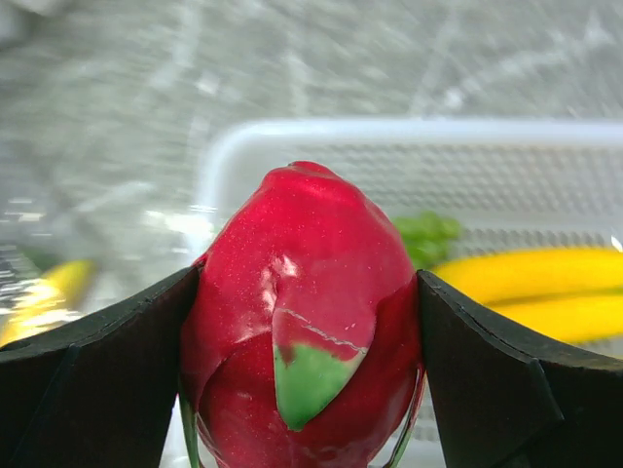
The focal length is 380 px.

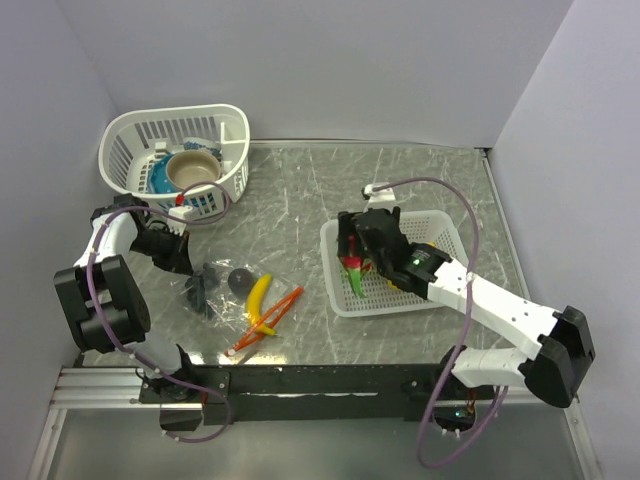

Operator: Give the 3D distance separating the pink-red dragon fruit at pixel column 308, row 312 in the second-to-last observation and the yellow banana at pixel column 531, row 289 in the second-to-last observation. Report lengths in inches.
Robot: about 9 in
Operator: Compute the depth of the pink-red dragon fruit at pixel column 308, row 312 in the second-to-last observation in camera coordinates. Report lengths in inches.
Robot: about 4 in
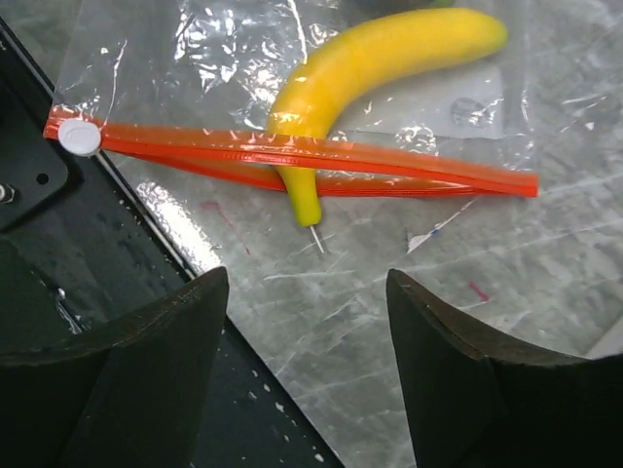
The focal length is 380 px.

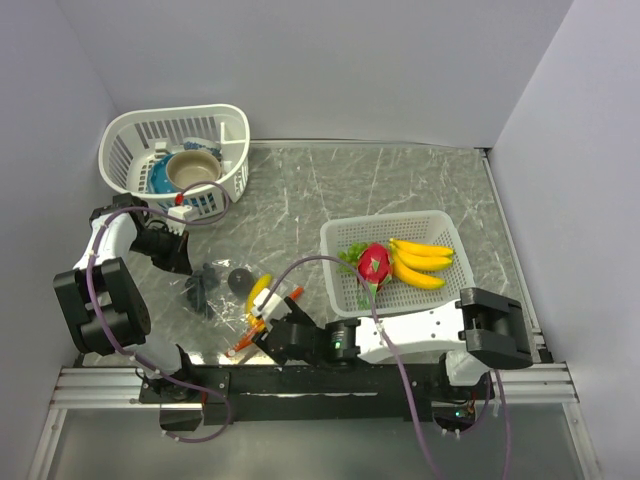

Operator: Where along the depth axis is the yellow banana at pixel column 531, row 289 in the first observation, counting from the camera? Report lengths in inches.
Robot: about 11 in
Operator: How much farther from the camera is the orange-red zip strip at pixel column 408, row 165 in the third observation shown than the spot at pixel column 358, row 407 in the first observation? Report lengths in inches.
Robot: 3 in
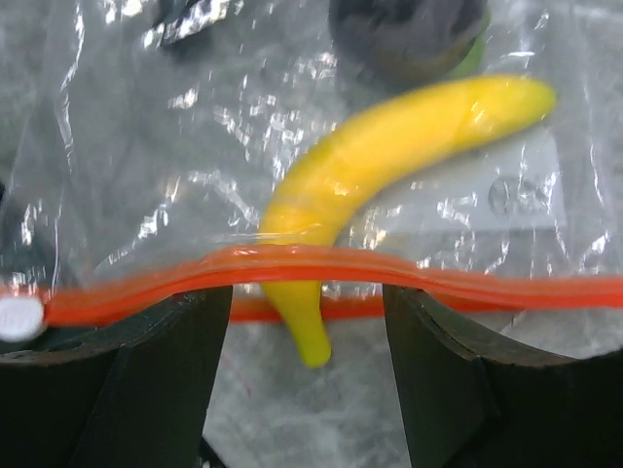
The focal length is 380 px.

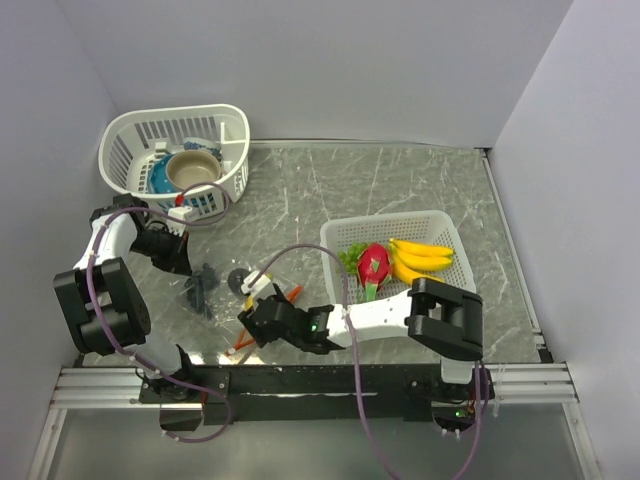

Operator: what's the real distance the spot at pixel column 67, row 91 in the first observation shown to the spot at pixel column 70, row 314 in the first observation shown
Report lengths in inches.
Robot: about 9 in
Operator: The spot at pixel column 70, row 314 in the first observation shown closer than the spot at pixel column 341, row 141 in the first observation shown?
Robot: no
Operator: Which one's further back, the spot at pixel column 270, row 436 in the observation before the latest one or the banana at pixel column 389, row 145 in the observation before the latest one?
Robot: the spot at pixel column 270, row 436 in the observation before the latest one
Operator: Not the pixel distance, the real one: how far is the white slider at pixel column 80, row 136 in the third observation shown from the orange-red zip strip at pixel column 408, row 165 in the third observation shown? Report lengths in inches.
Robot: about 6 in
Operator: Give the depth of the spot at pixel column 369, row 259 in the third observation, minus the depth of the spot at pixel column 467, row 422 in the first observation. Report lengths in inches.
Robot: 6 in
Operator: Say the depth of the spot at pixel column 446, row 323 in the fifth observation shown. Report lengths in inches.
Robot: about 4 in
